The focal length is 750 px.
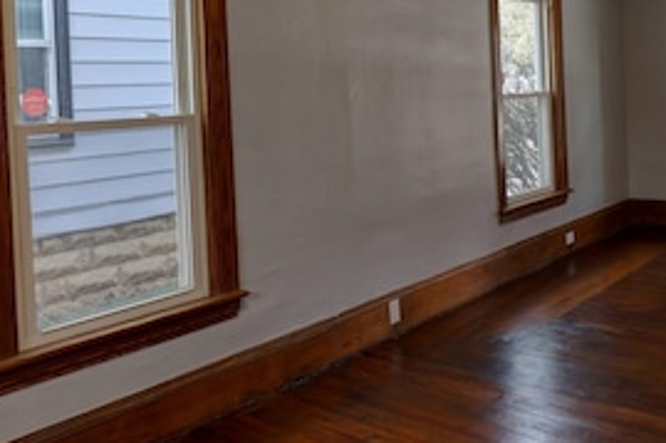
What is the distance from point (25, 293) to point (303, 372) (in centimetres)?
147

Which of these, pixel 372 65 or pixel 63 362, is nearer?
pixel 63 362

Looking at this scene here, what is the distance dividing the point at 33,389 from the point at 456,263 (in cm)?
278

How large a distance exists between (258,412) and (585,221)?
3.85 metres

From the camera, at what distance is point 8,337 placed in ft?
9.09

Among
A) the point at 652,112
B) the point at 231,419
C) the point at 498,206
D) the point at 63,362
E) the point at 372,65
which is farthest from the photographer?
the point at 652,112

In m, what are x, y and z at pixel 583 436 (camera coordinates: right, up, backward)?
(1.00, -0.84, -3.10)

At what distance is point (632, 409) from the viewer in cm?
330

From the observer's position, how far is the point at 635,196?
23.3 ft

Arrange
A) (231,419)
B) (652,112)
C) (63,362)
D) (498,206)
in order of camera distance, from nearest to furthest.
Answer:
(63,362) → (231,419) → (498,206) → (652,112)

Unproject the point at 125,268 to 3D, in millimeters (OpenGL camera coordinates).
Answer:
(-846, -174, -3220)

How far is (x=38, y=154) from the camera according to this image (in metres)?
2.85

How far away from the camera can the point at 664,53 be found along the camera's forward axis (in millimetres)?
6708

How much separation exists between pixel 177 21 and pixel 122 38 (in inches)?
10.2

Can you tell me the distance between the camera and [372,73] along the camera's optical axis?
13.6ft

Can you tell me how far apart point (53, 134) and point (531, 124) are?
397 centimetres

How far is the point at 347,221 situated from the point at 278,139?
0.67 meters

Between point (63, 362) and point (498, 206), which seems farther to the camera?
point (498, 206)

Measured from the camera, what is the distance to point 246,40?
3.42 metres

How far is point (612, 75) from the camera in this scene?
6765 mm

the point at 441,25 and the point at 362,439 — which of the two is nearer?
the point at 362,439

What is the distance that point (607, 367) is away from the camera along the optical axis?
12.4 ft

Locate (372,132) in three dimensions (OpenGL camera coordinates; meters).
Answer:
(0.23, 0.51, -4.17)
